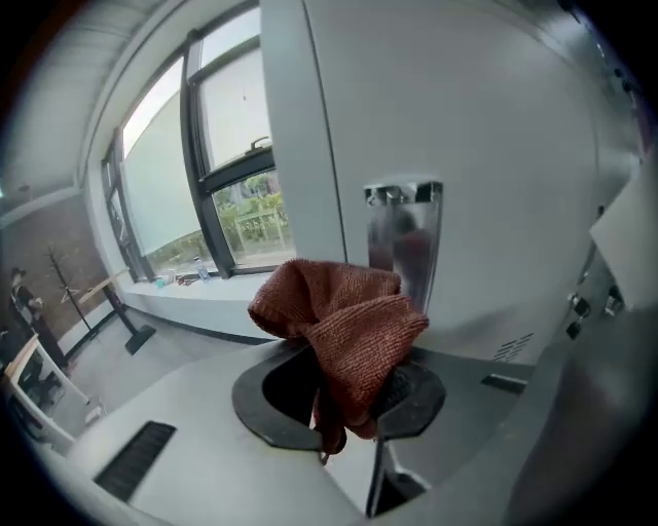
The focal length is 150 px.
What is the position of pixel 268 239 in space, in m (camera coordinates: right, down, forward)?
(-0.398, -0.143, 0.941)

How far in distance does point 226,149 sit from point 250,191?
306 mm

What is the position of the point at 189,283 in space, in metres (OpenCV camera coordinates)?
(-1.196, 0.176, 1.037)

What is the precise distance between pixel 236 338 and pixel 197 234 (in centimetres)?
84.6

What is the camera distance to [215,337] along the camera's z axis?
3.191 ft

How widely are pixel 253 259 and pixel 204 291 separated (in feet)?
1.348

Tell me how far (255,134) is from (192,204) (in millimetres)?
701

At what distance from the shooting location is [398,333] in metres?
0.067

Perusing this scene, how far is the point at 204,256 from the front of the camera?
107.6 cm

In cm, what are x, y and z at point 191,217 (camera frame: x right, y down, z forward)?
(-106.2, -34.4, 92.2)

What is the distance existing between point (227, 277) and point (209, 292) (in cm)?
16.5

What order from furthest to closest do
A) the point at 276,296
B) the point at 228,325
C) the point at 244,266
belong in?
1. the point at 244,266
2. the point at 228,325
3. the point at 276,296

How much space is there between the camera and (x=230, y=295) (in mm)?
779

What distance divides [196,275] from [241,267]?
52.3 cm

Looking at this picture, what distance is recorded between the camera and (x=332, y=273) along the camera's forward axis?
9.6cm

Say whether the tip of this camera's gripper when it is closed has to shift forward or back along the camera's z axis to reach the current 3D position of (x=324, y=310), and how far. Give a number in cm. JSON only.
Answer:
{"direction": "back", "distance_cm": 2.1}

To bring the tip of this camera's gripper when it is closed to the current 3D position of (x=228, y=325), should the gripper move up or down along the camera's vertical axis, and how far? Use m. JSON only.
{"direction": "down", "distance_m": 0.345}

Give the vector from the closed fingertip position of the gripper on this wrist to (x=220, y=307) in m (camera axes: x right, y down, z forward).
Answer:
(-0.654, 0.212, 0.664)

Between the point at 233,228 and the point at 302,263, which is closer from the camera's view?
the point at 302,263

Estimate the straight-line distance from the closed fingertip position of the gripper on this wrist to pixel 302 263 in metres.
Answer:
0.060

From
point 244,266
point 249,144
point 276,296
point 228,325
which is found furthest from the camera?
point 244,266

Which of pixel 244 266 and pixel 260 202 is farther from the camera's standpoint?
pixel 244 266

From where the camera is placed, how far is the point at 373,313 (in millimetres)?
74

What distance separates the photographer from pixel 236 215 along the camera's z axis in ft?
2.916

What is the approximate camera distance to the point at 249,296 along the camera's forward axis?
74.2cm

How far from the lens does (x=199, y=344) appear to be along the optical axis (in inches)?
36.51

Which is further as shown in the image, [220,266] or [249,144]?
[220,266]
